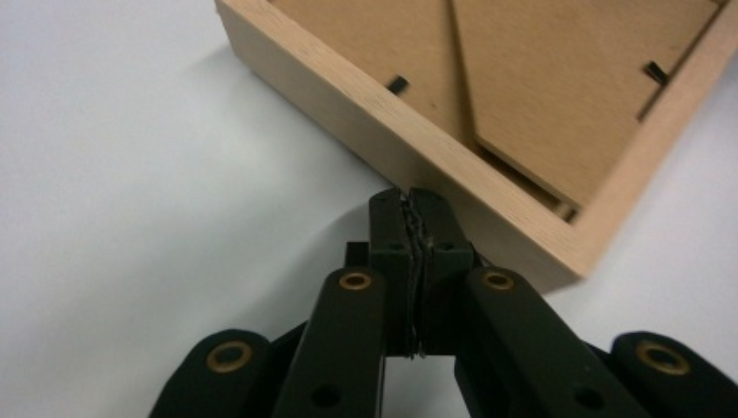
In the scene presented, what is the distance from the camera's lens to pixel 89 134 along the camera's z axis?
0.401 feet

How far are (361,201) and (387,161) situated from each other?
0.021m

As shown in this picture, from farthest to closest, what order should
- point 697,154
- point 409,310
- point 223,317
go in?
1. point 697,154
2. point 223,317
3. point 409,310

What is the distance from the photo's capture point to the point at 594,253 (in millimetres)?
92

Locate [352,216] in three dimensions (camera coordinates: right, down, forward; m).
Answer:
(-0.005, 0.002, 0.115)

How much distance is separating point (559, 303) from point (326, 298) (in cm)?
7.7

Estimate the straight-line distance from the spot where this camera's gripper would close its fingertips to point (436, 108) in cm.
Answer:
3.8

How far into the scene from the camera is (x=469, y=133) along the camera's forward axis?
4.76 inches

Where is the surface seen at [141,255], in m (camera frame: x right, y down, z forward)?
(-0.066, 0.013, 0.108)

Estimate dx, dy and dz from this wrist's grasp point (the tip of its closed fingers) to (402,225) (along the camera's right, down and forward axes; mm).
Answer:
(-3, 1, -32)

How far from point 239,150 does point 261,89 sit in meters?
0.025

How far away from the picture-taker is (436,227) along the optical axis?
78 millimetres

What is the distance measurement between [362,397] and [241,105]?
0.363ft

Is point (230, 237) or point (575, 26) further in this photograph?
point (575, 26)

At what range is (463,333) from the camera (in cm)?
7.0

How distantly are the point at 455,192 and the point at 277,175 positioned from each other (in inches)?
2.33

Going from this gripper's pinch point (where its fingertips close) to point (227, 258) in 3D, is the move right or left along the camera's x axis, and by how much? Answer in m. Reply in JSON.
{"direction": "left", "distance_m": 0.051}

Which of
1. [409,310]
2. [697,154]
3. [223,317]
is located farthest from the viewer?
[697,154]

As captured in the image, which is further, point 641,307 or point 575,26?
point 575,26

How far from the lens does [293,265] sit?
109mm

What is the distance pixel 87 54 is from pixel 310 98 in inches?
3.54

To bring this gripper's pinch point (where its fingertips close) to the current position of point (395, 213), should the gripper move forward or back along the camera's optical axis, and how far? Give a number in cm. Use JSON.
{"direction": "back", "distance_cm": 2.7}

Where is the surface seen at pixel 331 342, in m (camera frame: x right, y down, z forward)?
(-0.005, 0.019, 0.053)

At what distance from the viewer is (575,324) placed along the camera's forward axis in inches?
4.16

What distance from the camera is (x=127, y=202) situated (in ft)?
0.374

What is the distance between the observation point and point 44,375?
3.77 inches

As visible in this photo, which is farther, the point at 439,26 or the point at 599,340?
the point at 439,26
